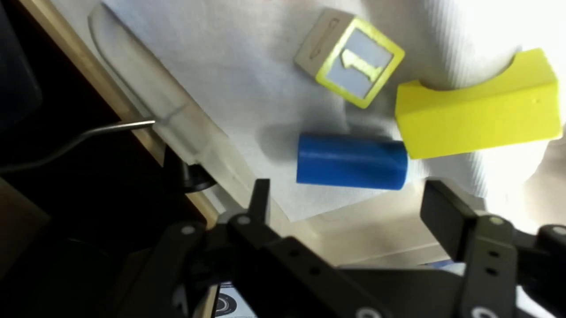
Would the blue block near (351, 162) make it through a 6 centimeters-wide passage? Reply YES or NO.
YES
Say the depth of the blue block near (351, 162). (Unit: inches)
7.2 inches
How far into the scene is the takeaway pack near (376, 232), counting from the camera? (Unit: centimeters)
25.0 centimeters
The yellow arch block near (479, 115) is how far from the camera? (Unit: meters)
0.140 meters
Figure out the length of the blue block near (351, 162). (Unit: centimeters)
6.2 centimeters
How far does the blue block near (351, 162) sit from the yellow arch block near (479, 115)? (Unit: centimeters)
6.6 centimeters
